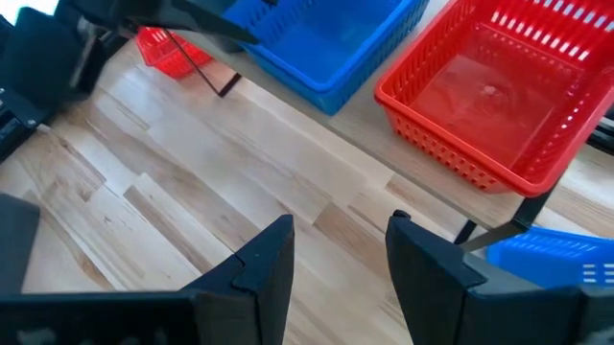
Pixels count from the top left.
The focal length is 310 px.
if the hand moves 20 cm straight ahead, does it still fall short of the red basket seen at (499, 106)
no
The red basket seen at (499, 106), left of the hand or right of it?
right
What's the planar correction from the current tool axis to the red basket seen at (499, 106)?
right 13.2 cm, up 2.1 cm
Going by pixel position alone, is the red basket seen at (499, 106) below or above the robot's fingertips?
above
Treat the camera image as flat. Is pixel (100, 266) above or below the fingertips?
below
